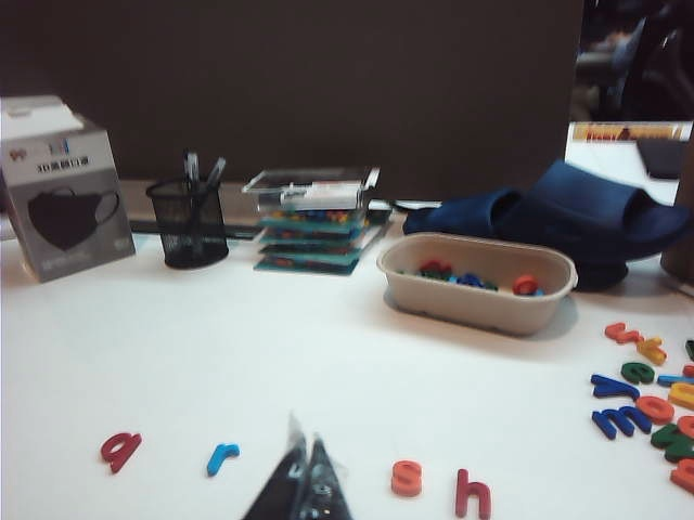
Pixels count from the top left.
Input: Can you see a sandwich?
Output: No.
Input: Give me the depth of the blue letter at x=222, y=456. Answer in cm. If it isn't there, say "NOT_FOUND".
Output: 34.2 centimetres.
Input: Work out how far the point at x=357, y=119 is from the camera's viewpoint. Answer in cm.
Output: 72.0 centimetres.
